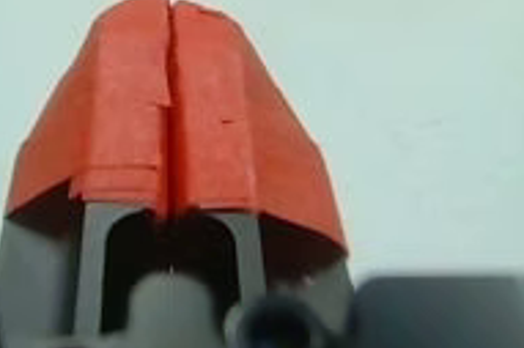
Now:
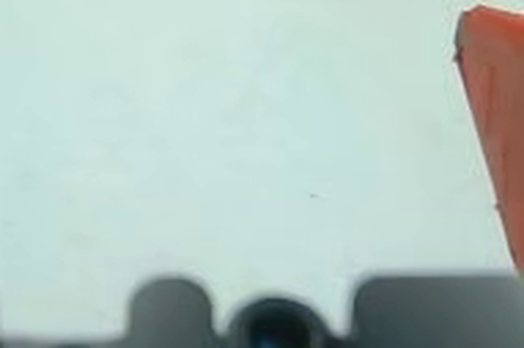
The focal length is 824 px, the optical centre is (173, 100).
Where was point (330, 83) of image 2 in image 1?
[291, 85]
